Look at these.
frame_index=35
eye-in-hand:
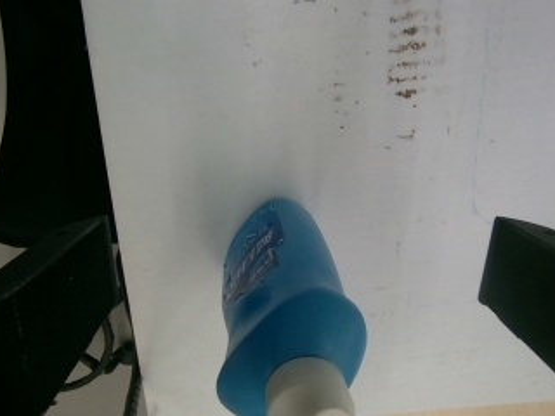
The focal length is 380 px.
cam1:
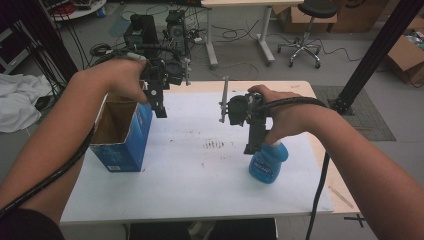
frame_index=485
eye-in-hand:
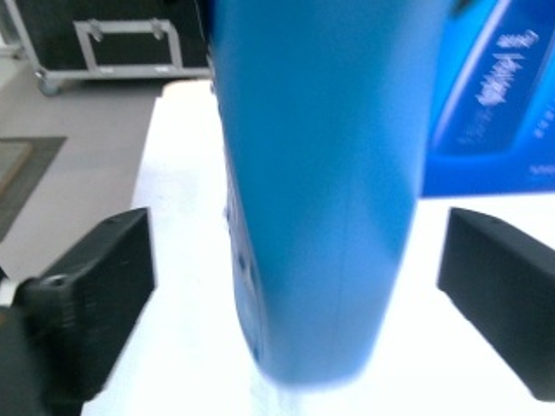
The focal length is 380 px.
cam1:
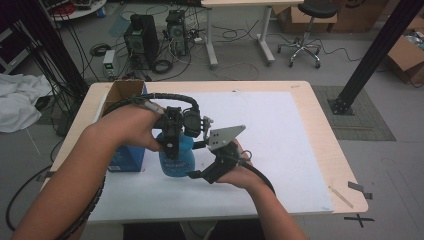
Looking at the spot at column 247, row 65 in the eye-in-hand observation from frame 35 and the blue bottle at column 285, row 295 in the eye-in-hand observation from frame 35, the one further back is the spot at column 247, row 65 in the eye-in-hand observation from frame 35.
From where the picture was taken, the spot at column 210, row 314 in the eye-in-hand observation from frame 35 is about 33.1 cm away.
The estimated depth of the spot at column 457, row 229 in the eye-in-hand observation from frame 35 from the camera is 33.3 cm.
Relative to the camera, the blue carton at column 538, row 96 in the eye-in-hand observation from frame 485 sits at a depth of 26.1 cm.
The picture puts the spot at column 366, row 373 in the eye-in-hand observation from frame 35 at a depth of 36.6 cm.
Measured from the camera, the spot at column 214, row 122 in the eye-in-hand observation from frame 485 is 40.2 cm away.
